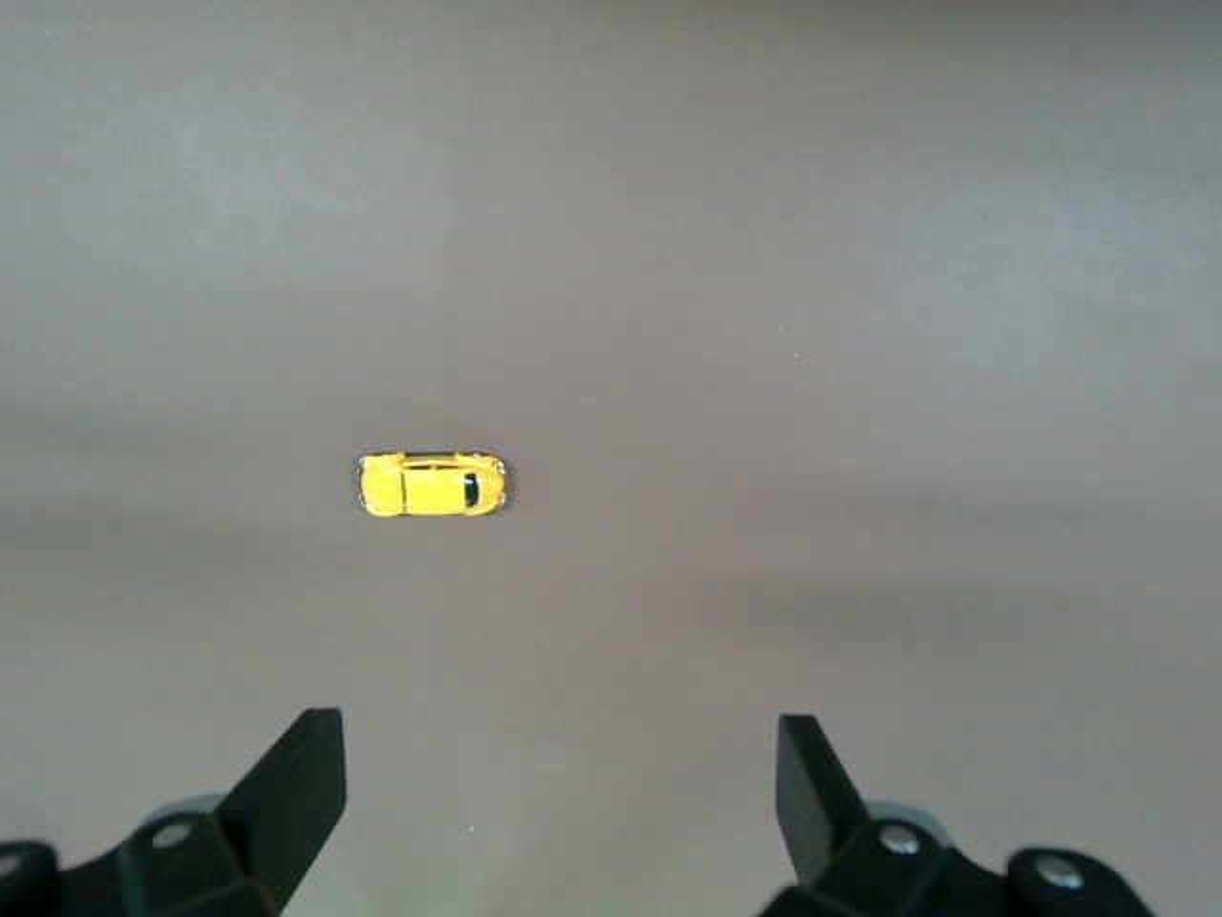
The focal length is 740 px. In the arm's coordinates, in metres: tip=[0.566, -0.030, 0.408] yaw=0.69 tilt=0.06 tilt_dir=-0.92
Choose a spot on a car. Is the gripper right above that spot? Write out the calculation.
Car: at (430, 484)
Spot straight below the gripper: (597, 446)
Error right in the picture ≈ -0.119 m
Error up in the picture ≈ -0.021 m
Picture right, in the arm's axes = (cos(yaw), sin(yaw)) = (cos(0.69), sin(0.69)) = (0.771, 0.637)
Picture up, in the arm's axes = (-sin(yaw), cos(yaw)) = (-0.637, 0.771)
Move = error right · picture right + error up · picture up = -0.119 · (0.771, 0.637) + (-0.021) · (-0.637, 0.771) = (-0.078, -0.092) m
Goal = tip + move = (0.566, -0.030) + (-0.078, -0.092) = (0.488, -0.122) m
Length of the move = √((-0.078)² + (-0.092)²) = 0.121 m
Lined up (within 0.02 m)? 0.121 ≥ 0.02, so no
